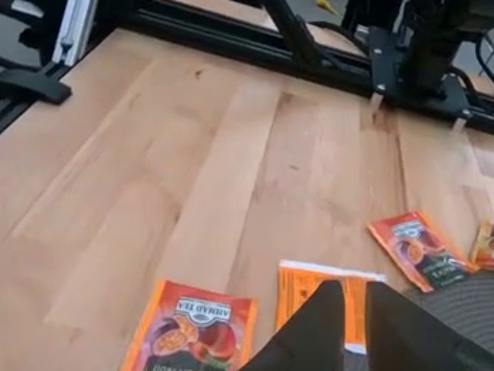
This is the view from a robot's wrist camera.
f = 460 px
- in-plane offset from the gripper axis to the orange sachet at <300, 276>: 0.021 m to the left / 0.090 m down.
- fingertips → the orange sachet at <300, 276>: 0.207 m.
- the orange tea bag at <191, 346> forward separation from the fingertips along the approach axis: 0.121 m.
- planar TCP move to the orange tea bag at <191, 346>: 0.080 m to the left / 0.100 m down.
